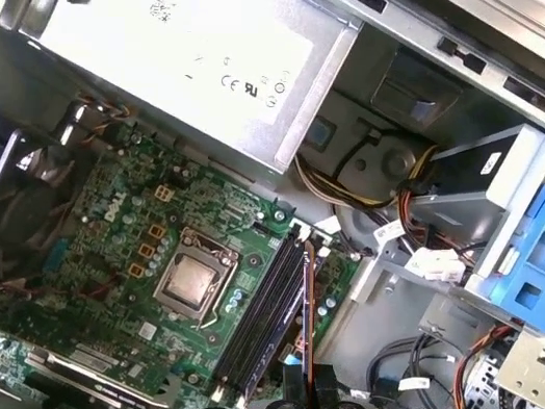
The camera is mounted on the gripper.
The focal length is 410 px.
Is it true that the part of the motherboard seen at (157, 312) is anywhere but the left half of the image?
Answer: no
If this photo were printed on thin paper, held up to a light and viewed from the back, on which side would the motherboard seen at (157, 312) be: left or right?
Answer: right
